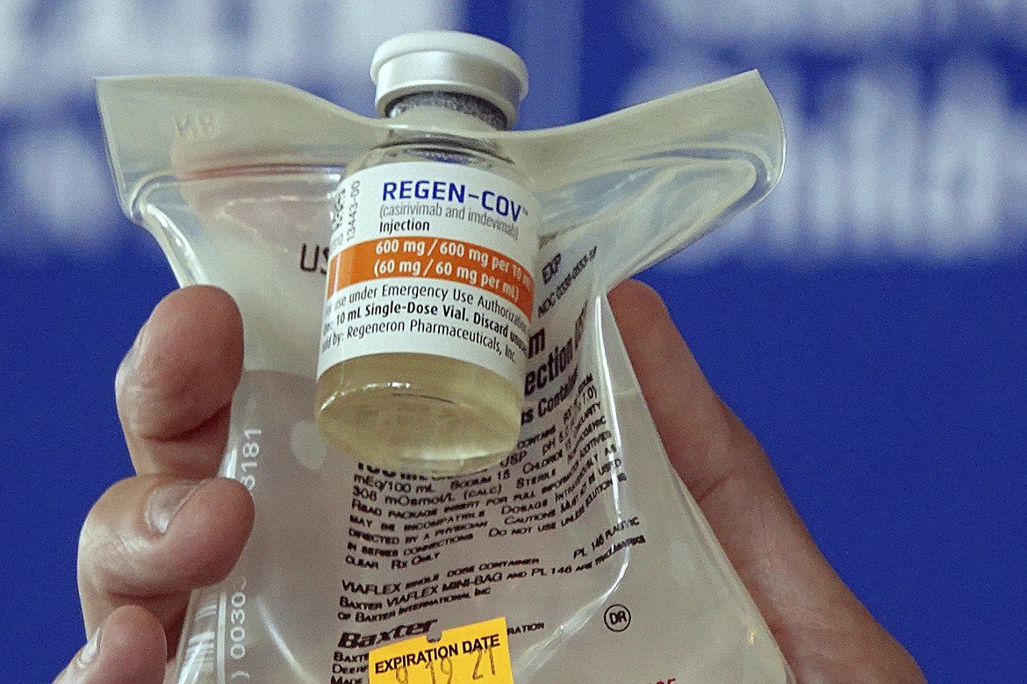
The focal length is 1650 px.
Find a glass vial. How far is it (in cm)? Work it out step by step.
Location: (433, 266)
Edge pixels: (414, 470), (451, 32)
Apparent size = √((451 - 414)² + (470 - 32)²) = 440 px
Physical size ≈ 5.7 cm
Distance from the camera = focal length × physical size / apparent size = 1650 × 5.7 / 440 = 21.4 cm
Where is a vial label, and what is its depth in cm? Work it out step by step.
Location: (430, 266)
Edge pixels: (327, 274), (533, 260)
Apparent size = √((533 - 327)² + (274 - 260)²) = 206 px
Physical size ≈ 2.7 cm
Distance from the camera = focal length × physical size / apparent size = 1650 × 2.7 / 206 = 21.6 cm
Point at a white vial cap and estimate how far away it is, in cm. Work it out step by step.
Location: (448, 70)
Edge pixels: (370, 61), (527, 76)
Apparent size = √((527 - 370)² + (76 - 61)²) = 158 px
Physical size ≈ 2.1 cm
Distance from the camera = focal length × physical size / apparent size = 1650 × 2.1 / 158 = 21.9 cm
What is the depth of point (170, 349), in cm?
23.0
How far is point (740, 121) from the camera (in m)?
0.23
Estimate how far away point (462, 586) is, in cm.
22.6
